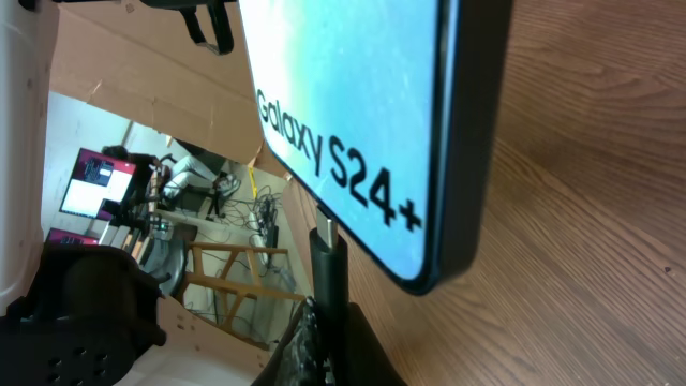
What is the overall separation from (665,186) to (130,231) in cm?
233.8

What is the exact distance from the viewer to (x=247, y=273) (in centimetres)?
232.8

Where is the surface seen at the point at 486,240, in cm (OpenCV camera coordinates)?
(18.0, 6.1, 42.7)

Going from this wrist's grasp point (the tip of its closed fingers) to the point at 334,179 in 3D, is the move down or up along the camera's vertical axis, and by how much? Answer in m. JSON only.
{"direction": "up", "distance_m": 0.037}

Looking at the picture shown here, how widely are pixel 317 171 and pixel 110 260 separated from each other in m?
0.29

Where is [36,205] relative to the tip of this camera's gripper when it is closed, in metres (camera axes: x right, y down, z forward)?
(-0.173, -0.027, 0.102)

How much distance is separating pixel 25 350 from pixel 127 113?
565 millimetres

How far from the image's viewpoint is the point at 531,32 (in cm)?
46.4

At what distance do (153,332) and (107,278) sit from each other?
0.06 m

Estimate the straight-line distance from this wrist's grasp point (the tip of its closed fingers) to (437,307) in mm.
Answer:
396

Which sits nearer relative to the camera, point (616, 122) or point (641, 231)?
point (641, 231)

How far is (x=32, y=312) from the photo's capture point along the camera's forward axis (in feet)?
0.72

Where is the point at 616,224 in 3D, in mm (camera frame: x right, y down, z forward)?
(264, 32, 328)

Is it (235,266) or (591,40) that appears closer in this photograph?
(591,40)

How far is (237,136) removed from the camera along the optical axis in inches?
30.02

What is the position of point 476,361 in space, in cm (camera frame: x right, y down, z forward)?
(15.6, 19.4, 39.3)

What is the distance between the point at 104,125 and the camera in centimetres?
325.1

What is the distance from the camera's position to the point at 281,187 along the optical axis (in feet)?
8.86

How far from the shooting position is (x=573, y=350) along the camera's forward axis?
32.5 cm

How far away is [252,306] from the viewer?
2402mm

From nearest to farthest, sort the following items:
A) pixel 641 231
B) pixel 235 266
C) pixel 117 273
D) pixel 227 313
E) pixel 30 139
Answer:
pixel 30 139 < pixel 117 273 < pixel 641 231 < pixel 227 313 < pixel 235 266

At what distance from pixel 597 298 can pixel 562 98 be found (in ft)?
0.74

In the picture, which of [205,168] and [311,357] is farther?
[205,168]

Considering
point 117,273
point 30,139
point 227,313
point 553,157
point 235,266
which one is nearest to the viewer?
point 30,139

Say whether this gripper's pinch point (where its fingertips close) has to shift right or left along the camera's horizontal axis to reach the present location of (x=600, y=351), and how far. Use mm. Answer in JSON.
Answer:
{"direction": "right", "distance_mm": 236}

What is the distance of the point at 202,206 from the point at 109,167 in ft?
4.46

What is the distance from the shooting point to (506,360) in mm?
368
